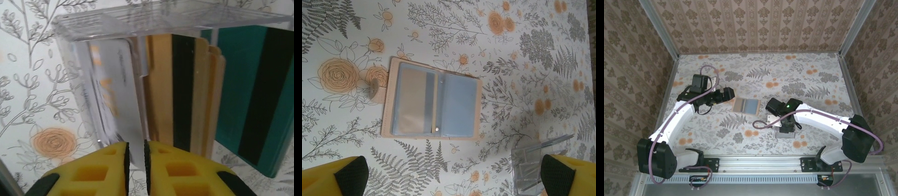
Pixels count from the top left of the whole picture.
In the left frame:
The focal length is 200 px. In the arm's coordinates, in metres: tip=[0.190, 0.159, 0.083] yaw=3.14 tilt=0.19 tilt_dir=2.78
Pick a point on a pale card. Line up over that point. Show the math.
Pale card: pixel (113, 91)
Spot straight below the gripper: (128, 115)
Offset right in the picture ~ -0.007 m
Offset up in the picture ~ 0.015 m
Picture right, in the arm's axes = (cos(yaw), sin(yaw)) = (cos(3.14), sin(3.14)) = (-1.000, 0.002)
Picture up, in the arm's axes = (-sin(yaw), cos(yaw)) = (-0.002, -1.000)
Move = offset right * picture right + offset up * picture up = -0.007 * (-1.000, 0.002) + 0.015 * (-0.002, -1.000) = (0.007, -0.015) m
Goal = tip + move = (0.190, 0.159) + (0.007, -0.015) = (0.197, 0.144) m
Distance to move = sqrt(0.007**2 + (-0.015)**2) = 0.017 m
Lined up already (within 0.02 m)? 0.017 < 0.02, so yes
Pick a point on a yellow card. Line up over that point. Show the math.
Yellow card: pixel (161, 91)
Spot straight below the gripper: (128, 115)
Offset right in the picture ~ 0.021 m
Offset up in the picture ~ 0.011 m
Picture right, in the arm's axes = (cos(yaw), sin(yaw)) = (cos(3.14), sin(3.14)) = (-1.000, 0.002)
Picture up, in the arm's axes = (-sin(yaw), cos(yaw)) = (-0.002, -1.000)
Move = offset right * picture right + offset up * picture up = 0.021 * (-1.000, 0.002) + 0.011 * (-0.002, -1.000) = (-0.021, -0.011) m
Goal = tip + move = (0.190, 0.159) + (-0.021, -0.011) = (0.169, 0.148) m
Distance to move = sqrt((-0.021)**2 + (-0.011)**2) = 0.024 m
Lined up already (within 0.02 m)? 0.024 >= 0.02, so no
